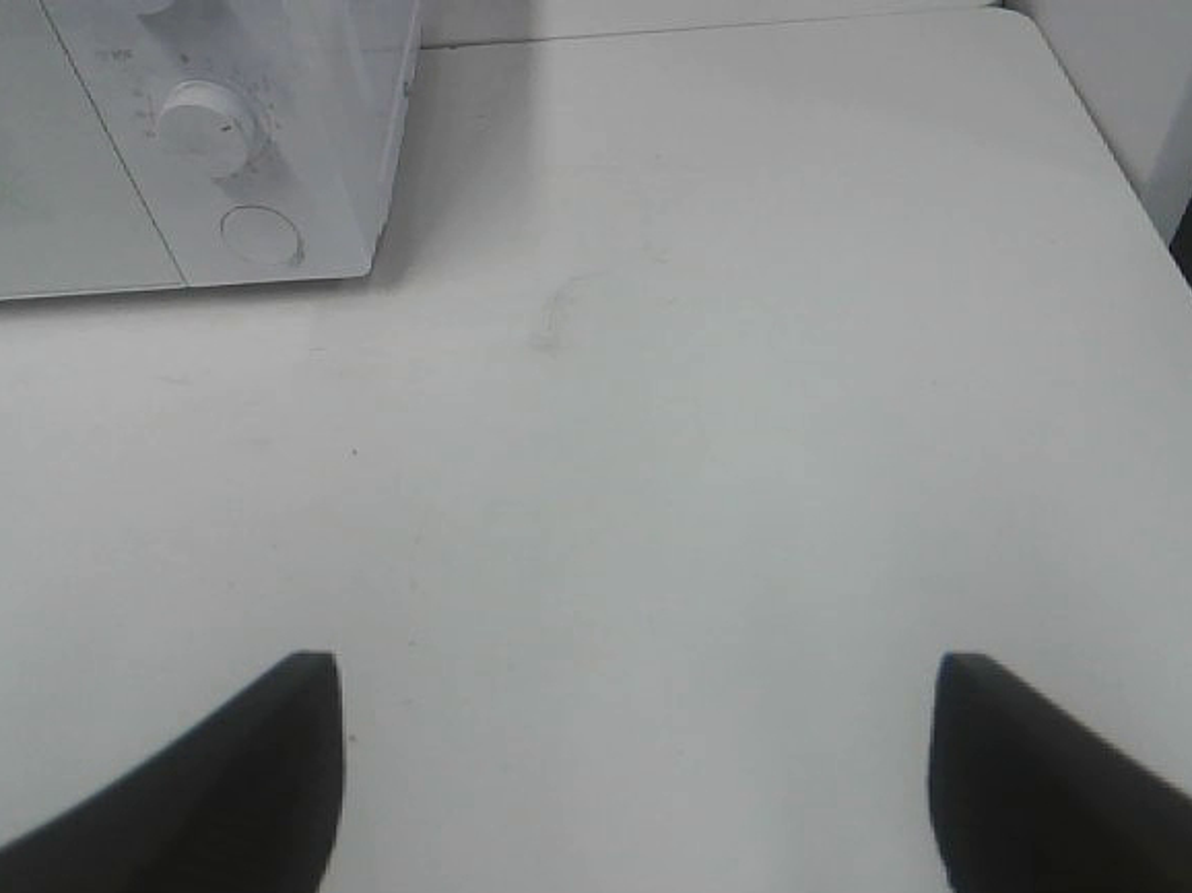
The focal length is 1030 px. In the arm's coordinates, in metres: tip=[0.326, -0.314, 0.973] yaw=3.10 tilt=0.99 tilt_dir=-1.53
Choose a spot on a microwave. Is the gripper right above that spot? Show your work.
Microwave: pixel (174, 143)
Where the gripper would land: below the image
Offset right in the image: about -0.208 m
Offset up in the image: about 0.317 m
Image right, in the arm's axes = (cos(yaw), sin(yaw)) = (cos(3.10), sin(3.10)) = (-0.999, 0.042)
Image up, in the arm's axes = (-sin(yaw), cos(yaw)) = (-0.042, -0.999)
Move = offset right * image right + offset up * image up = -0.208 * (-0.999, 0.042) + 0.317 * (-0.042, -0.999) = (0.194, -0.325) m
Goal = tip + move = (0.326, -0.314) + (0.194, -0.325) = (0.520, -0.639) m
Length of the move = sqrt(0.194^2 + (-0.325)^2) = 0.378 m
Lined up (within 0.02 m)? 0.378 >= 0.02, so no
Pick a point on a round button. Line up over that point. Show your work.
Round button: pixel (207, 118)
Where the gripper would land: below the image
Offset right in the image: about -0.190 m
Offset up in the image: about 0.319 m
Image right, in the arm's axes = (cos(yaw), sin(yaw)) = (cos(3.10), sin(3.10)) = (-0.999, 0.042)
Image up, in the arm's axes = (-sin(yaw), cos(yaw)) = (-0.042, -0.999)
Move = offset right * image right + offset up * image up = -0.190 * (-0.999, 0.042) + 0.319 * (-0.042, -0.999) = (0.176, -0.327) m
Goal = tip + move = (0.326, -0.314) + (0.176, -0.327) = (0.502, -0.641) m
Length of the move = sqrt(0.176^2 + (-0.327)^2) = 0.371 m
Lined up already (within 0.02 m)? 0.371 >= 0.02, so no
